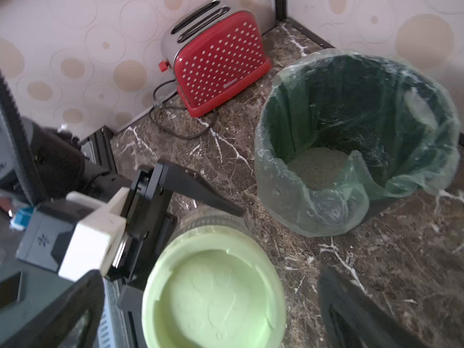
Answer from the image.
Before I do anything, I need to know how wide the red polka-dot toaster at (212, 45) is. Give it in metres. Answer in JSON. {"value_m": 0.237}
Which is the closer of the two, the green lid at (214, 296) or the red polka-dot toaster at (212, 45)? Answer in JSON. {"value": "green lid"}
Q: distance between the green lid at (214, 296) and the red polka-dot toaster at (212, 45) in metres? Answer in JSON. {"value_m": 0.518}
